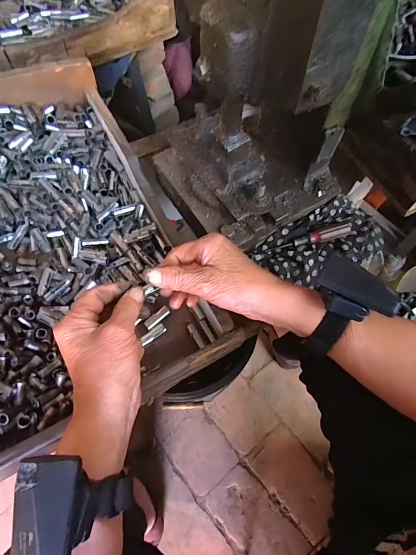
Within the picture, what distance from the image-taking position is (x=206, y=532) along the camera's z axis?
63.7cm

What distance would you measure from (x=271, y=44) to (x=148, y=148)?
13.83 inches

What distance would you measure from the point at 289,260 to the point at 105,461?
0.33 meters

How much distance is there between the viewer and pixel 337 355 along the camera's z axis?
1.003 feet

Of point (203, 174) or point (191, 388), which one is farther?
point (191, 388)

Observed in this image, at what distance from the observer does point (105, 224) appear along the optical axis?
491 mm

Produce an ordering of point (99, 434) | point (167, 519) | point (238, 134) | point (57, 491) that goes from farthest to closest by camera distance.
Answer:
point (167, 519)
point (238, 134)
point (99, 434)
point (57, 491)

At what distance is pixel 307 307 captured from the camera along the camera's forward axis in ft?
0.98

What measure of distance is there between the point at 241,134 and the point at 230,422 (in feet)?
1.94

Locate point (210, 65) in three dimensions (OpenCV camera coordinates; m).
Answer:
(0.004, -0.207, 0.341)

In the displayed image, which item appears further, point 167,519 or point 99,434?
point 167,519

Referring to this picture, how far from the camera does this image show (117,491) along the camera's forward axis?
23.8 centimetres

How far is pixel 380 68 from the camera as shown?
1.328ft

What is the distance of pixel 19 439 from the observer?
1.120 feet

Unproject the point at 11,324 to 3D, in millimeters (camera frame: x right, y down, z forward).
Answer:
(-237, 57, 415)

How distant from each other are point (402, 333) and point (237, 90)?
285 millimetres

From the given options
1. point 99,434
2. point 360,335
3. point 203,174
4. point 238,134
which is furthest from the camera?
point 203,174

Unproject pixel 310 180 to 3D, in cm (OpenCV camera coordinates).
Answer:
(15.4, -14.4, 50.3)

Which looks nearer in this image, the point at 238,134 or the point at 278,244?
the point at 238,134

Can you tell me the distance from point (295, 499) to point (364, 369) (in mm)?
538

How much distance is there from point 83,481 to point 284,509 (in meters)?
0.62

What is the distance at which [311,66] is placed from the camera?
0.28 m

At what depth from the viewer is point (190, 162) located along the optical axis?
0.50 meters
